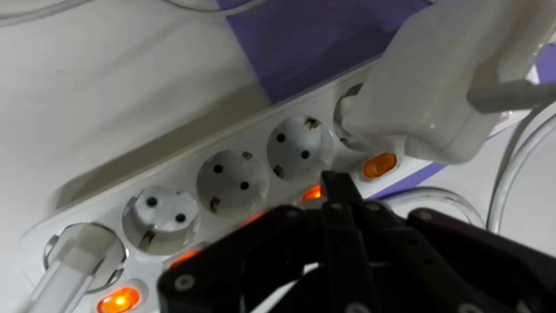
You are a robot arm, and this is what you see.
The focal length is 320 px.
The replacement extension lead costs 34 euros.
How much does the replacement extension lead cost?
It costs 34 euros.
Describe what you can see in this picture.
A white power strip with round sockets and orange switches lies on a white and purple surface, with items plugged in at both ends of the visible part and your black gripper reaching in from the bottom.
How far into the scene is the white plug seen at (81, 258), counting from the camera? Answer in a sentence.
The distance from the camera to the white plug seen at (81, 258) is 5.8 inches.
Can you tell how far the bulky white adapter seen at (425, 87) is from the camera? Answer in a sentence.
The distance from the camera to the bulky white adapter seen at (425, 87) is 4.7 inches.
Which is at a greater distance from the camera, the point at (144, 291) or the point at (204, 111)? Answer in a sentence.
Between the point at (204, 111) and the point at (144, 291), the one that lies farther from the camera is the point at (204, 111).
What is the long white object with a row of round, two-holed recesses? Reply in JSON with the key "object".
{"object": "power strip"}
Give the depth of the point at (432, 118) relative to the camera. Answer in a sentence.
The depth of the point at (432, 118) is 4.4 inches.
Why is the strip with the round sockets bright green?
The strip isn't green; it is white.
